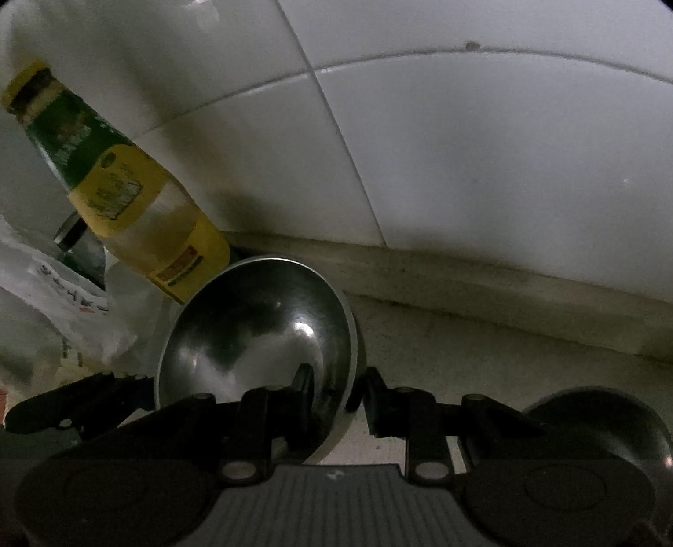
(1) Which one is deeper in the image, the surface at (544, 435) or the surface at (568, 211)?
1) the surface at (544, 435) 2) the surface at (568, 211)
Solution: 2
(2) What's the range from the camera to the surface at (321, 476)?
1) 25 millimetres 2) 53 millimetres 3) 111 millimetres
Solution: 2
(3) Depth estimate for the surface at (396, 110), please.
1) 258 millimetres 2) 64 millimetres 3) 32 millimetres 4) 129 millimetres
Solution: 4
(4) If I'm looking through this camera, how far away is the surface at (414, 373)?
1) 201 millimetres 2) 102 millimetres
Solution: 1
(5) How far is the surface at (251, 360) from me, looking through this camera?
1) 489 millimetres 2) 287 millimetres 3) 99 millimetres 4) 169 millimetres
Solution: 4
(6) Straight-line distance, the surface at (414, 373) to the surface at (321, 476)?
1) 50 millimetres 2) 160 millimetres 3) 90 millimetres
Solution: 2
